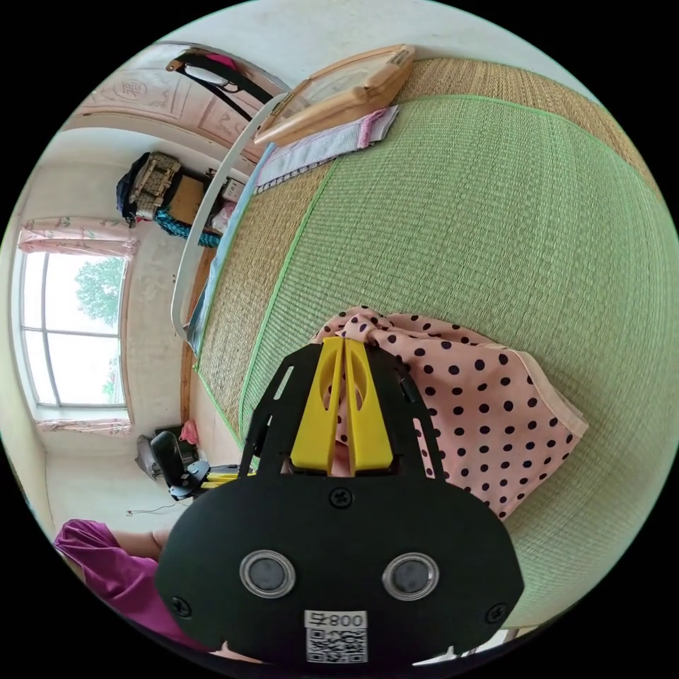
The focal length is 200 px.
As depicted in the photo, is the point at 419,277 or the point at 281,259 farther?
the point at 281,259

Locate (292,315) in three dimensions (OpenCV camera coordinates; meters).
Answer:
(-0.075, -0.044, 0.287)

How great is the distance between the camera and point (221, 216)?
49.64 inches

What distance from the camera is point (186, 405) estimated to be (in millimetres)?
2667

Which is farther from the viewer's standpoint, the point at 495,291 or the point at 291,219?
the point at 291,219

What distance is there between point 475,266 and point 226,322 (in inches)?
18.90

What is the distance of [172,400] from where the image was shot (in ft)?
8.108

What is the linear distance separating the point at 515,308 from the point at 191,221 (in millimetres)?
2146

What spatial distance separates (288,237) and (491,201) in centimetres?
29.8

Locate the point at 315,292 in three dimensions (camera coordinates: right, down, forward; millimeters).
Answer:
(-38, -71, 262)

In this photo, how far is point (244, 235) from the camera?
1.322ft

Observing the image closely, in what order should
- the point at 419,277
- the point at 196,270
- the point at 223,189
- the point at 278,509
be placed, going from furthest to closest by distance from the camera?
the point at 196,270
the point at 223,189
the point at 419,277
the point at 278,509

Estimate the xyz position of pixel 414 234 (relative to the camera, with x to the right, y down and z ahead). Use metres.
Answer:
(0.076, -0.118, 0.185)

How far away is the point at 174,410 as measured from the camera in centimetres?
255.2

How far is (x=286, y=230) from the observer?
0.308 metres

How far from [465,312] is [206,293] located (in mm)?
653

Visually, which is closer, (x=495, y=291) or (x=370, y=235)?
(x=495, y=291)

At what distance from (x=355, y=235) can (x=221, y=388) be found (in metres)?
0.442

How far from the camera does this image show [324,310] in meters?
0.253

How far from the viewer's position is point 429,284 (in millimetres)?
177

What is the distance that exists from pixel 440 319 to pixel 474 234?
0.092 metres

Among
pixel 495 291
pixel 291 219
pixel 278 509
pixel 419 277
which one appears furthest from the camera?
pixel 291 219

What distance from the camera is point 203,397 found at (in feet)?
7.472
